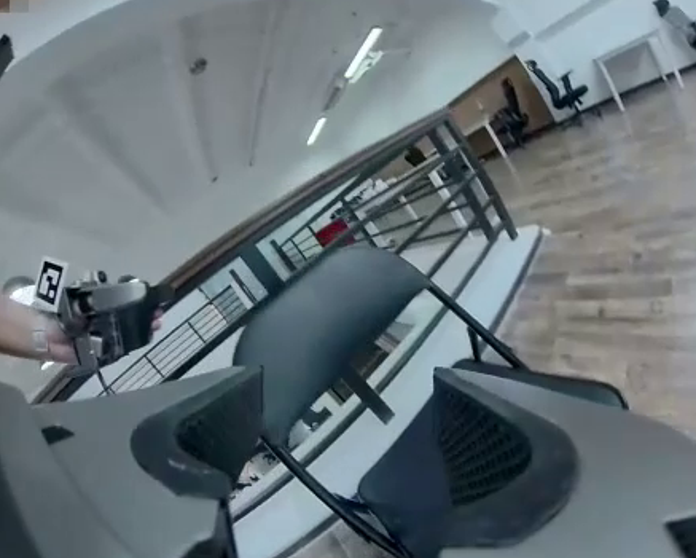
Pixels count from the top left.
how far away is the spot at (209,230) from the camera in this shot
575 centimeters.
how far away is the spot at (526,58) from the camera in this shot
241 centimeters.
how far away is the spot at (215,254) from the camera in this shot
67 centimeters.
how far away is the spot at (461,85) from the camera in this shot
356 centimeters.
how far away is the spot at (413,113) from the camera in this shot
471 centimeters.
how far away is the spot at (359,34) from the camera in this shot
307 centimeters.
